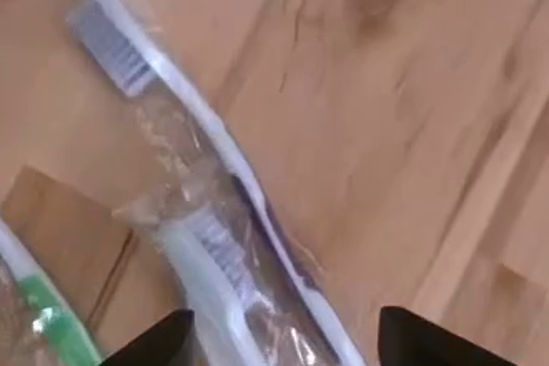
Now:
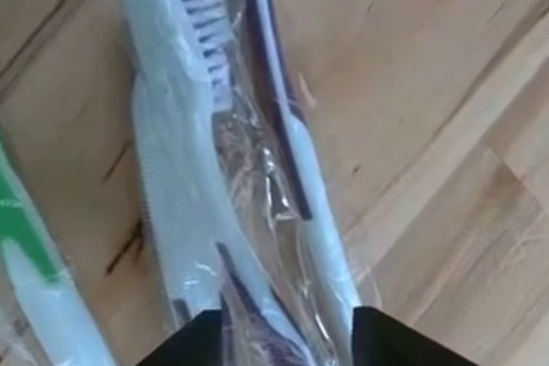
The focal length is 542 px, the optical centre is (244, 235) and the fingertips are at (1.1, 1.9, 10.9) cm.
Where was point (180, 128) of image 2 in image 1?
[223, 332]
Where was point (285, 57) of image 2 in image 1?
[291, 244]
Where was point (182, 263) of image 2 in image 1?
out of view
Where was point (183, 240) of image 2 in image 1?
out of view
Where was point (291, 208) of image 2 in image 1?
[323, 362]
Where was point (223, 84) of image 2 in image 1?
[246, 290]
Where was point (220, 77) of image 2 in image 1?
[242, 286]
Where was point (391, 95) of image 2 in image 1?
[386, 240]
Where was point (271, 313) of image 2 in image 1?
out of view
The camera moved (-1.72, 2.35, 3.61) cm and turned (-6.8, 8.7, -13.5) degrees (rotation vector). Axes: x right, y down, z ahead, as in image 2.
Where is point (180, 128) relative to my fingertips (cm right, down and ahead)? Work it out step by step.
Same point in image 1: (223, 332)
Lens distortion: small
Corrected for the turn = (223, 332) rotated by (6.8, -8.7, 13.5) degrees = (126, 251)
Parallax in y = 251 − 128 = 123 px
Pixels from centre = 251 − 235 = 16 px
Depth = (focal length × move down − pixels from centre × move ahead) ÷ parallax = (542 × 2.35 − 16 × 3.61) ÷ 123 = (1273.7 − 57.76) ÷ 123 = 1215.94 ÷ 123 = 9.9 cm
Right of the camera = (x − centre x) × depth ÷ focal length = (180 − 244) × 9.9 ÷ 542 = -1.2 cm
Down from the camera = (y − centre y) × depth ÷ focal length = (128 − 235) × 9.9 ÷ 542 = -2.0 cm
From the fingertips = (right, down, depth) − fingertips = (-1.2, -2.0, 9.9) − (1.1, 1.9, 10.9) = (-2.3, -3.9, -1.0) cm
Would closing now pinch that exact spot? no
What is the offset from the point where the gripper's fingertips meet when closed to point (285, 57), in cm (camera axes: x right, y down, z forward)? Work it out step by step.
Same point in image 1: (291, 244)
Lens distortion: small
Corrected for the turn = (291, 244) rotated by (6.8, -8.7, 13.5) degrees = (213, 181)
Parallax in y = 181 − 57 = 124 px
Pixels from centre = 181 − 235 = -54 px
Depth = (focal length × move down − pixels from centre × move ahead) ÷ parallax = (542 × 2.35 − (-54) × 3.61) ÷ 124 = (1273.7 − (-194.94)) ÷ 124 = 1468.64 ÷ 124 = 11.8 cm
Right of the camera = (x − centre x) × depth ÷ focal length = (285 − 244) × 11.8 ÷ 542 = 0.9 cm
Down from the camera = (y − centre y) × depth ÷ focal length = (57 − 235) × 11.8 ÷ 542 = -3.9 cm
From the fingertips = (right, down, depth) − fingertips = (0.9, -3.9, 11.8) − (1.1, 1.9, 10.9) = (-0.2, -5.8, 0.9) cm
Would closing now pinch that exact spot? no
